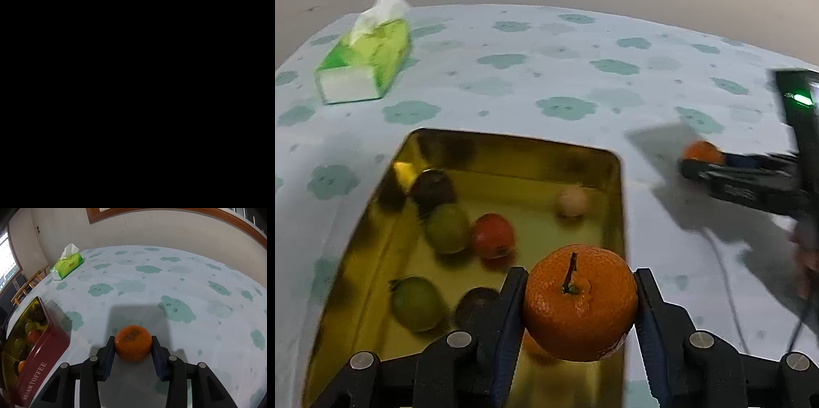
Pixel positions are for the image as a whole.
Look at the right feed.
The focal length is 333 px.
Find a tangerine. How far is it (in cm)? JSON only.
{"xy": [580, 303], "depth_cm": 9.1}
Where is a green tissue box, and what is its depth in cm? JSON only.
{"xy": [367, 63], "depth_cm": 30.9}
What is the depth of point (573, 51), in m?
0.460
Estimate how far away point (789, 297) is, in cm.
24.3
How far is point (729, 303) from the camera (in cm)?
23.5
